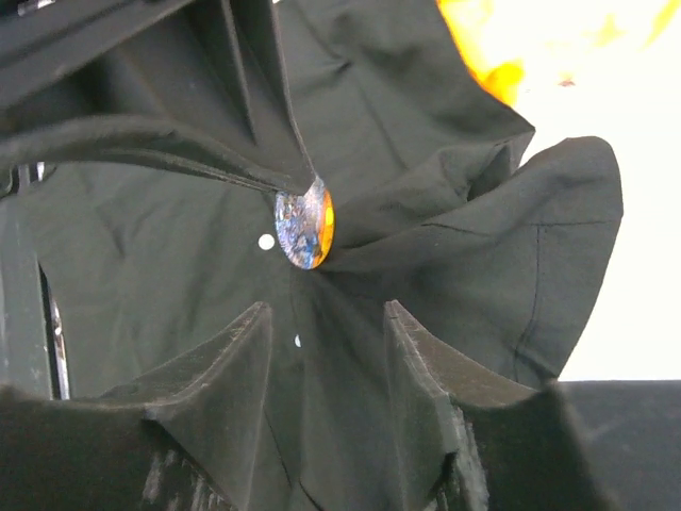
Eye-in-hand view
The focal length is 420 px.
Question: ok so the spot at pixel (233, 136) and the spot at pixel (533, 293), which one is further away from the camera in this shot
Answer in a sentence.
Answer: Between the spot at pixel (233, 136) and the spot at pixel (533, 293), the one lying at greater depth is the spot at pixel (533, 293).

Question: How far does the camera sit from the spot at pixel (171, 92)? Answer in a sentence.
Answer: From the viewpoint of this photo, the spot at pixel (171, 92) is 10.4 cm away.

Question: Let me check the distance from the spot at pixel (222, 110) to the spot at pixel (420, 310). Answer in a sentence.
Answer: The Euclidean distance from the spot at pixel (222, 110) to the spot at pixel (420, 310) measures 14.8 cm.

